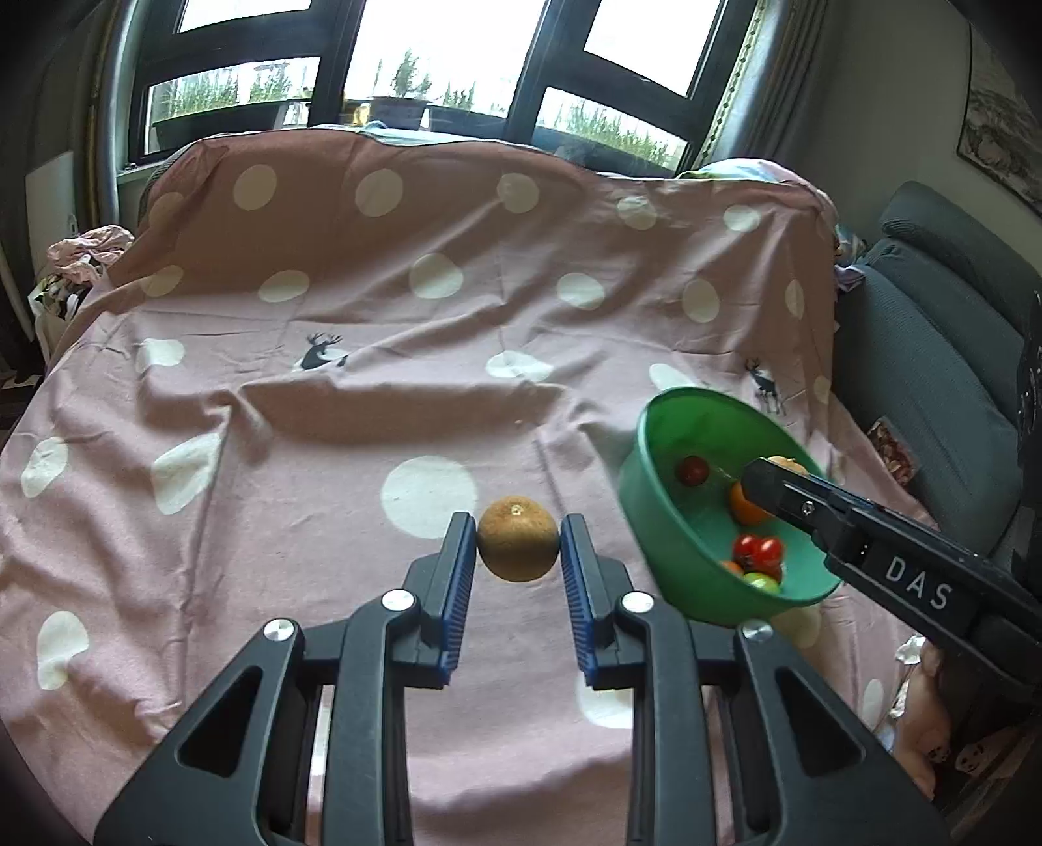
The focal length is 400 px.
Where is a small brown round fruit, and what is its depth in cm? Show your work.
Position in the image: (519, 541)
Edge pixels: (518, 496), (518, 582)
Apparent span = 582 − 496 = 86 px
True span ≈ 2.6 cm
Depth = focal length × true span ÷ apparent span = 400 × 2.6 ÷ 86 = 12.1 cm
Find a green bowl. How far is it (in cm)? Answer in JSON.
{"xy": [685, 530], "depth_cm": 19.9}
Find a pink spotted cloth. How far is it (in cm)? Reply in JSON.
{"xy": [342, 341], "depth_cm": 37.0}
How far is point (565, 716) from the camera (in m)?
0.18
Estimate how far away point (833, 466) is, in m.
0.45
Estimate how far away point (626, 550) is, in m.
0.24
